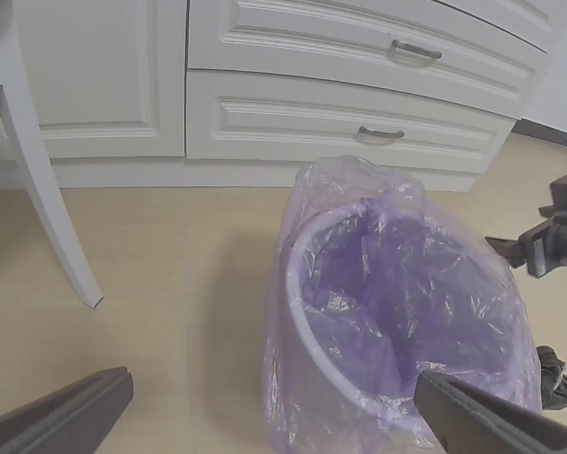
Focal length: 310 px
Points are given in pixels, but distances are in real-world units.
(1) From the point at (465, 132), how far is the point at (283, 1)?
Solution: Around 52.5 centimetres.
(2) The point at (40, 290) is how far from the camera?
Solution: That's 42.0 centimetres.
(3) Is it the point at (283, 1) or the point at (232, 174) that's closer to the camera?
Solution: Going with the point at (283, 1).
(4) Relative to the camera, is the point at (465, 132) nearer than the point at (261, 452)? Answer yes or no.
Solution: No.
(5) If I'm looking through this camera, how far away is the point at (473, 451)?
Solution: Approximately 6.3 centimetres.
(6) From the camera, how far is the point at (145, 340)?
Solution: Roughly 41.3 centimetres.
